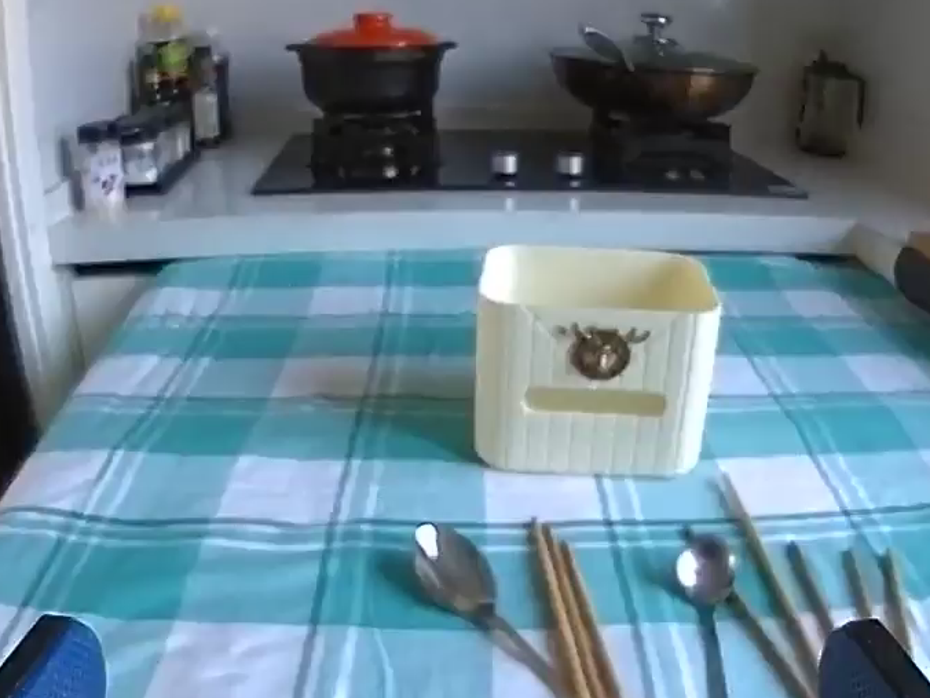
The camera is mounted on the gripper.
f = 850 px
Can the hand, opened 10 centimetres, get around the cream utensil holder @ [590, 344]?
No

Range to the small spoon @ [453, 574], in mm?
475 millimetres

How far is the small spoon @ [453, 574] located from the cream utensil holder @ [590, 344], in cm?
17.7 centimetres

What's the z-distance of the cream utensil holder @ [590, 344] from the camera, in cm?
54.9 centimetres

